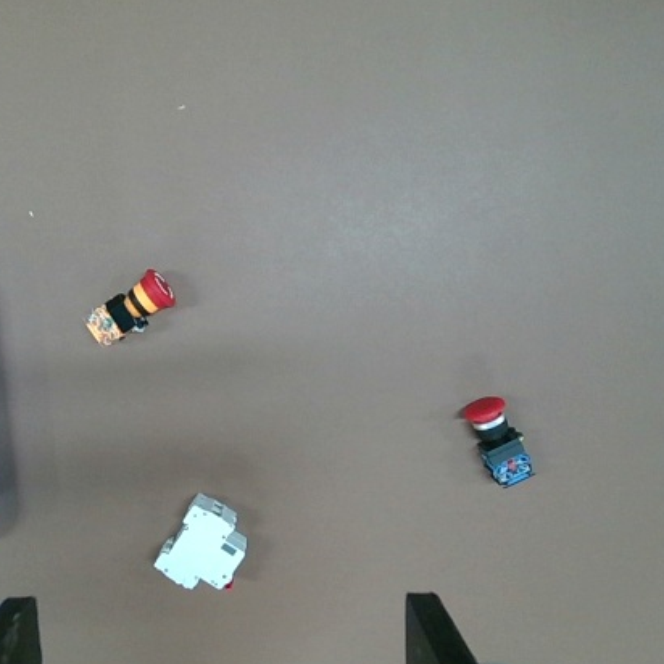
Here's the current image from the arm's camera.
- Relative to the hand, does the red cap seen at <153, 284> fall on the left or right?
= left
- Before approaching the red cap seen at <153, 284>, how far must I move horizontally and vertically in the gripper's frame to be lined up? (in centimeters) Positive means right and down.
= -8.1, -9.8
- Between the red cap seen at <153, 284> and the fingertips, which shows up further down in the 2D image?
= the fingertips
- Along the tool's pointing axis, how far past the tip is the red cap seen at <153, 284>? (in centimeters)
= 39.3
